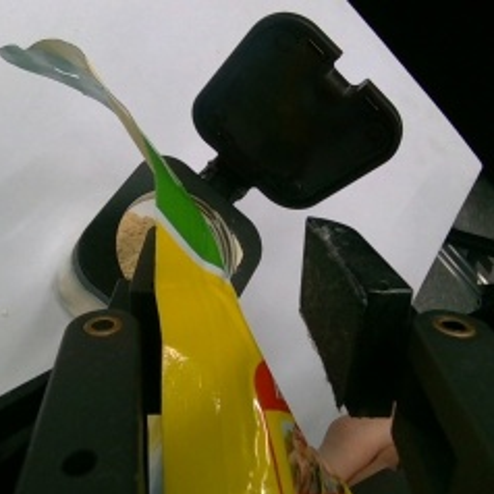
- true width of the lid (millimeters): 71
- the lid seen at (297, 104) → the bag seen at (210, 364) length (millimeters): 130
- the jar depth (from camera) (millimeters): 192
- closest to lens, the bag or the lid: bag
